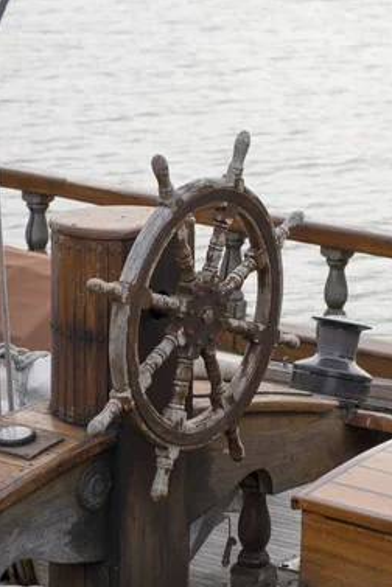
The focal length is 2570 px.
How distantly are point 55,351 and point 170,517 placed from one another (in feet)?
1.60

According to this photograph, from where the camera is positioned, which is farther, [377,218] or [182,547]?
[377,218]

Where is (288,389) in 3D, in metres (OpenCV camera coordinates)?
(0.24, 0.25, 6.69)

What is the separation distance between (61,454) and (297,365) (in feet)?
5.96

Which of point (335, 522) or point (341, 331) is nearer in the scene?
point (335, 522)

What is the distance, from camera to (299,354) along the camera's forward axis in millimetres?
9269

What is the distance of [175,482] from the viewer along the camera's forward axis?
569 centimetres

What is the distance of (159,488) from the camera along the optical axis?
518 centimetres

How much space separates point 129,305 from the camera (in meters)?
4.89

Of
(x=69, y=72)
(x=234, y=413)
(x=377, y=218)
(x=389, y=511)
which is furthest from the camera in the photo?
(x=69, y=72)

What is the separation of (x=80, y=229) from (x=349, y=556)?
37.1 inches

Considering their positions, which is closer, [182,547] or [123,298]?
[123,298]

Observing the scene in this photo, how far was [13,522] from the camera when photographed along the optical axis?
514 centimetres

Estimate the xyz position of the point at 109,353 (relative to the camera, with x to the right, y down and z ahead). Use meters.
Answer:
(-0.17, 0.12, 5.05)

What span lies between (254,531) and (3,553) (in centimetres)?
129

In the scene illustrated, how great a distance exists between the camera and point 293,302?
18554 millimetres

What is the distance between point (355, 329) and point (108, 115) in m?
25.9

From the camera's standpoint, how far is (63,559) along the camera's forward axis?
540 centimetres

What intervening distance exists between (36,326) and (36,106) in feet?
85.3

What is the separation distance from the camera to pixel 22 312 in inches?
315

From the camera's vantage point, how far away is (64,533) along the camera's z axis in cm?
537

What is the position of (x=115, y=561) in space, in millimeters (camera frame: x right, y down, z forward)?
(-173, 579, 5538)

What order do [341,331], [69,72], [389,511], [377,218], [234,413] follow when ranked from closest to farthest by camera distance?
[389,511] < [234,413] < [341,331] < [377,218] < [69,72]
